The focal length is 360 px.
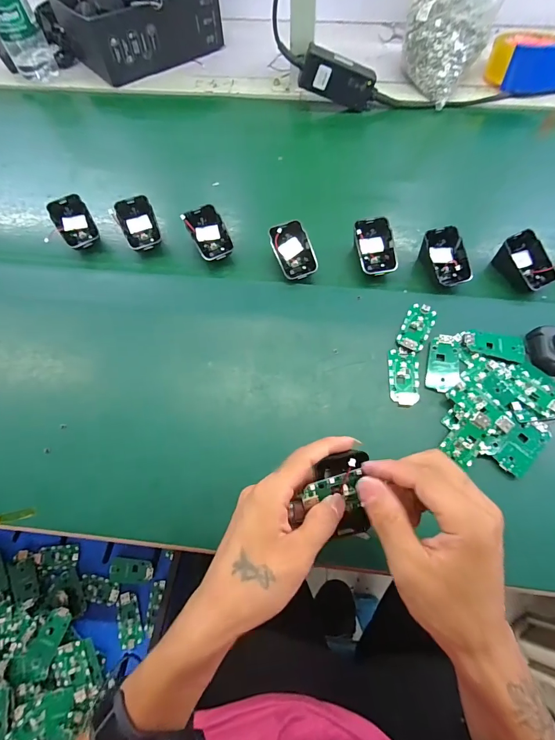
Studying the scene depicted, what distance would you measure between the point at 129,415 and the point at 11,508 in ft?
0.432

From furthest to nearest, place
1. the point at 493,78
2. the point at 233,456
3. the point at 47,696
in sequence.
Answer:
the point at 493,78
the point at 47,696
the point at 233,456

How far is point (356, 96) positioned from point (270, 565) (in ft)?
2.219

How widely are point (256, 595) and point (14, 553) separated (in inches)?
19.68

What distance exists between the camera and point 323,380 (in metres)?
0.388

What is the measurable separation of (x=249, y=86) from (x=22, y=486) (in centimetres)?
69.9

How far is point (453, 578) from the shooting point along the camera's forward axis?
21.1 centimetres

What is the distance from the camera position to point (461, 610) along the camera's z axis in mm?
213

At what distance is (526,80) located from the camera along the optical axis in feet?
1.965

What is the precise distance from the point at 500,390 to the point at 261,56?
0.729m

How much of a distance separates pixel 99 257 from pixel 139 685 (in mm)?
456

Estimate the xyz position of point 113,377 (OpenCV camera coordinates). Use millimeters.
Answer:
(-180, 9, 399)

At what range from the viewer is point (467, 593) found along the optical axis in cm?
21.1

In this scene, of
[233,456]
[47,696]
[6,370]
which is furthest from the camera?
[47,696]

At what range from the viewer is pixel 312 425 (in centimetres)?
37.0

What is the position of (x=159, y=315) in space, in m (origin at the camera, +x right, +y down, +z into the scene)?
(-0.140, -0.065, 0.433)

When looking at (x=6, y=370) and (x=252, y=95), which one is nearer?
(x=6, y=370)

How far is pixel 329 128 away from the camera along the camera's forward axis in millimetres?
674

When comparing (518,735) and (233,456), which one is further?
(233,456)

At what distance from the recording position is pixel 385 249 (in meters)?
0.446

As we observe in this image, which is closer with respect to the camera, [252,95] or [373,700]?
[373,700]

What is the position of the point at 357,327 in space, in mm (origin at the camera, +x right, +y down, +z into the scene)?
(90, -48, 411)

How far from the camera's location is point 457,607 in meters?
0.213
